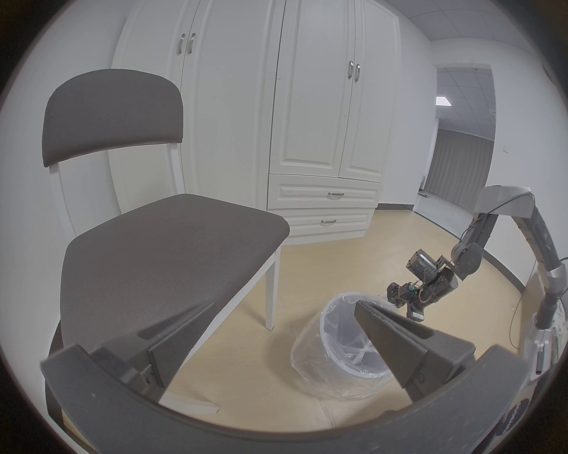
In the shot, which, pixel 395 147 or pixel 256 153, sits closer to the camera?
pixel 256 153

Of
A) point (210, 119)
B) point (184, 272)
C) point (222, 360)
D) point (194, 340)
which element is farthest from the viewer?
point (210, 119)

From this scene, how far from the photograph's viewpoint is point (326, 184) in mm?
813

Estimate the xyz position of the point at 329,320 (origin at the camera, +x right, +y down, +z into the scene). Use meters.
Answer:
(0.115, 0.232, 0.340)

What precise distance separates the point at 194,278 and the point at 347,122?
2.995ft

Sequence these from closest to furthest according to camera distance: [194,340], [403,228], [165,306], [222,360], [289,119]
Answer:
1. [194,340]
2. [165,306]
3. [222,360]
4. [289,119]
5. [403,228]

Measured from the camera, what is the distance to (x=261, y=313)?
555 mm

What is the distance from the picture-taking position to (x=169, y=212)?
0.283m

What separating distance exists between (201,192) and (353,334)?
806 millimetres

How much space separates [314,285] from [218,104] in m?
0.913

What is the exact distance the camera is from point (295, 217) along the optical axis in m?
0.882

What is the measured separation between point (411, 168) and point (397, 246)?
4.595 ft

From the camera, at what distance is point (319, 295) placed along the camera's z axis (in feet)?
2.151

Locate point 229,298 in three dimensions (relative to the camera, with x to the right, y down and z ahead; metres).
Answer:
(-0.060, 0.079, 0.156)

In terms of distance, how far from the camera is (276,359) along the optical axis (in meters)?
0.400

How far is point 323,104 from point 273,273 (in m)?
0.773

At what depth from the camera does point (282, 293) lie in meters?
0.651

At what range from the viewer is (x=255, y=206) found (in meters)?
0.777

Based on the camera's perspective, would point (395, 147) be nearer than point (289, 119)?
No

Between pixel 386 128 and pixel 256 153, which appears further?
pixel 386 128

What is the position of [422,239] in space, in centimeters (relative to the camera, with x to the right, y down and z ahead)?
(138.9, 11.5, 121.4)

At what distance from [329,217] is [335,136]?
0.478 metres

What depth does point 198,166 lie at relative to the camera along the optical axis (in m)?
0.602
